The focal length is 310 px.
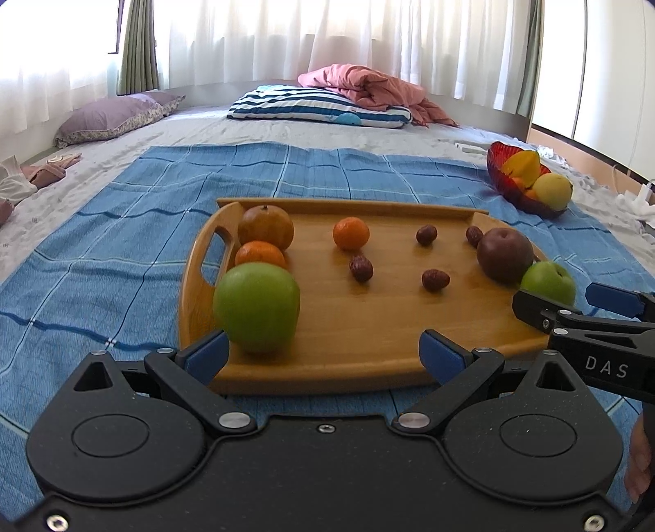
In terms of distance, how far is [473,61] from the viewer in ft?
4.48

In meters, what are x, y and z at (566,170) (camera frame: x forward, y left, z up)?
(0.932, -0.989, 0.358)

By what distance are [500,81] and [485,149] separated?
3.091 feet

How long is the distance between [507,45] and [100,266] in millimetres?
2128

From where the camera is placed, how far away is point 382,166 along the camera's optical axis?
0.59 m

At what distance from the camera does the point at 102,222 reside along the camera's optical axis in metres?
0.34

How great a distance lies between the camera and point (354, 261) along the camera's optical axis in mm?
275

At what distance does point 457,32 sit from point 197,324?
1.91 m

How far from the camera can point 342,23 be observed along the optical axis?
1.28 m

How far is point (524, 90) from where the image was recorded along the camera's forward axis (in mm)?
1412

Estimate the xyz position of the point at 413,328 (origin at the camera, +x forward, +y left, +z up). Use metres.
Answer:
(0.235, -0.070, -0.057)

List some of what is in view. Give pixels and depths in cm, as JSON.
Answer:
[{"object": "blue checked cloth", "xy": [123, 262], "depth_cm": 27.3}, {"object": "brownish round fruit", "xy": [266, 230], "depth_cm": 27.0}]

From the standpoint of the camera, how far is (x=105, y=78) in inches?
39.89

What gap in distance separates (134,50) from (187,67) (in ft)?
1.15

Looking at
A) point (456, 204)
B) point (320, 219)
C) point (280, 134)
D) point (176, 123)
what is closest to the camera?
point (320, 219)

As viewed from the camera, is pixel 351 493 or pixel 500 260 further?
pixel 500 260

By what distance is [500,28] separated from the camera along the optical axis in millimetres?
1216

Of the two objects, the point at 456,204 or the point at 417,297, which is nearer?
the point at 417,297
